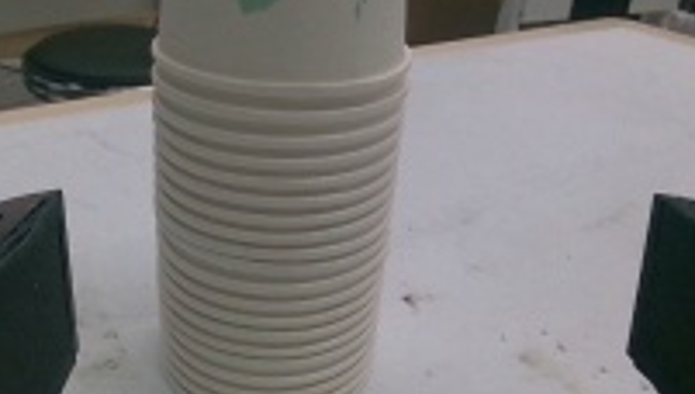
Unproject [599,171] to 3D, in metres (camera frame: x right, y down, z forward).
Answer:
(0.138, -0.014, 0.426)

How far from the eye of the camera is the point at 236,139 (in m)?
0.187

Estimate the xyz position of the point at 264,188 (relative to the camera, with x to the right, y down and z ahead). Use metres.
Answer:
(-0.022, -0.002, 0.192)

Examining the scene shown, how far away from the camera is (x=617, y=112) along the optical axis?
0.516 meters

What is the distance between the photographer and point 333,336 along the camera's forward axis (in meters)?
0.224

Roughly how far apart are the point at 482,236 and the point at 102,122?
22.6 centimetres

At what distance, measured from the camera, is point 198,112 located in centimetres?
18.8

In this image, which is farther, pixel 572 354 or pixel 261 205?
pixel 572 354

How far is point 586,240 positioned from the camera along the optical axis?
13.98 inches

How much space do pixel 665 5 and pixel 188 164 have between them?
9.553 ft

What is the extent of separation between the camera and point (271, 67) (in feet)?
0.591

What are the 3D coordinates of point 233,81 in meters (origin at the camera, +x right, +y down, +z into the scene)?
(-0.028, -0.028, 0.182)

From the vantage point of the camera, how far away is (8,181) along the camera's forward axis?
1.161ft

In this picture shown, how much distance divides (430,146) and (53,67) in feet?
2.898

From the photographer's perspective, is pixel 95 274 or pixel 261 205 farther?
pixel 95 274

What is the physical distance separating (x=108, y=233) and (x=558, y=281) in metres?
0.192

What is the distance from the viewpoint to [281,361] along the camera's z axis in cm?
21.8

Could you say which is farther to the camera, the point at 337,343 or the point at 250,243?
the point at 337,343

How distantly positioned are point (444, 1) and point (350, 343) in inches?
106.37

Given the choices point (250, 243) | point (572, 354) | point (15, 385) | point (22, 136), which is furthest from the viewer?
point (22, 136)

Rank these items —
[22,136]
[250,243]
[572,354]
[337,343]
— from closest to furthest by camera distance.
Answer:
[250,243] → [337,343] → [572,354] → [22,136]

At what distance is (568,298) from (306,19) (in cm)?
18.4

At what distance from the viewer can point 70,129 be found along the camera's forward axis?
1.365ft
